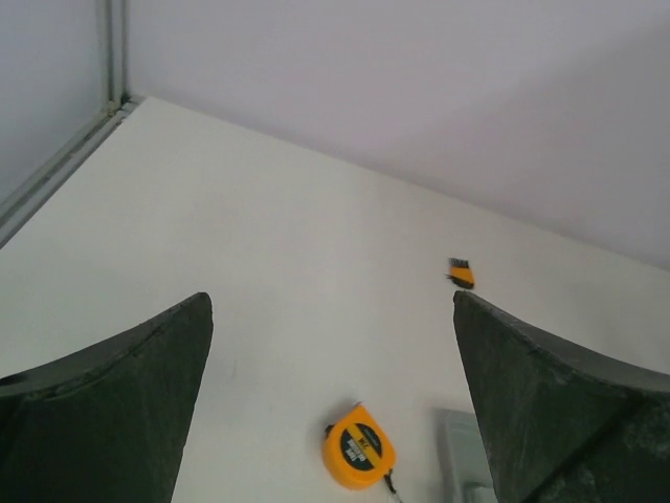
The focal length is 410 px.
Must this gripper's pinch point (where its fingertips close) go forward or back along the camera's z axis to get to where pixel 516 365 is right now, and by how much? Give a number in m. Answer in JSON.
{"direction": "back", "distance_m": 0.051}

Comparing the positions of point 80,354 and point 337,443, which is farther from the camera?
point 337,443

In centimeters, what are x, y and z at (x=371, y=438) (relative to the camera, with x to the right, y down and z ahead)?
(3.0, 16.7, 36.4)

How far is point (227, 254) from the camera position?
48.2 cm

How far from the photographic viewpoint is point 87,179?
0.488m

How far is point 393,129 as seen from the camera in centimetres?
68.1

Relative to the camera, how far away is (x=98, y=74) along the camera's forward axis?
1.961ft

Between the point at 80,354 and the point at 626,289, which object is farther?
the point at 626,289

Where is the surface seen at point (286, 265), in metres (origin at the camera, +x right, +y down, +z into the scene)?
(-0.064, 0.016, 0.501)

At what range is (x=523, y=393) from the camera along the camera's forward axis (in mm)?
94

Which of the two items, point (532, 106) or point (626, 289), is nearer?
point (532, 106)

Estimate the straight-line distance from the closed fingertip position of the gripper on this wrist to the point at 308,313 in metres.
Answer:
0.318

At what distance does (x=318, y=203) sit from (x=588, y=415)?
551mm

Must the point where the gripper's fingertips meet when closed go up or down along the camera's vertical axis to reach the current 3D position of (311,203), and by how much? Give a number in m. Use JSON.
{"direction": "up", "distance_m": 0.090}

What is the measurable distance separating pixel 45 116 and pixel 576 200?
85.7 cm

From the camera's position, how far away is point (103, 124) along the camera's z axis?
0.608m

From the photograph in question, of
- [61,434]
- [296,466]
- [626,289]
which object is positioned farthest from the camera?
[626,289]

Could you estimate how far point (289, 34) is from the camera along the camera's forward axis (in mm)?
586

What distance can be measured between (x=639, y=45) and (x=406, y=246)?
1.427 ft

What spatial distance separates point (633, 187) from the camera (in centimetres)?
73.7

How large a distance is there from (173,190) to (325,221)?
0.207 metres

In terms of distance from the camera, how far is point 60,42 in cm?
48.8

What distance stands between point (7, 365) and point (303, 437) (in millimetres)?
250

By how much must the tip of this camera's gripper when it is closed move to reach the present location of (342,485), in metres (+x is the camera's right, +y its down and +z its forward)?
(0.006, 0.181, 0.197)

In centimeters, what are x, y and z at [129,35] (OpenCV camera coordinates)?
(-31.0, -32.2, 59.8)

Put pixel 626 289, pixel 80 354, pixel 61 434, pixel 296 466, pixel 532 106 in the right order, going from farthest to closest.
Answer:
pixel 626 289 > pixel 532 106 > pixel 296 466 > pixel 80 354 > pixel 61 434

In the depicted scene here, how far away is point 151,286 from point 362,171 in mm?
417
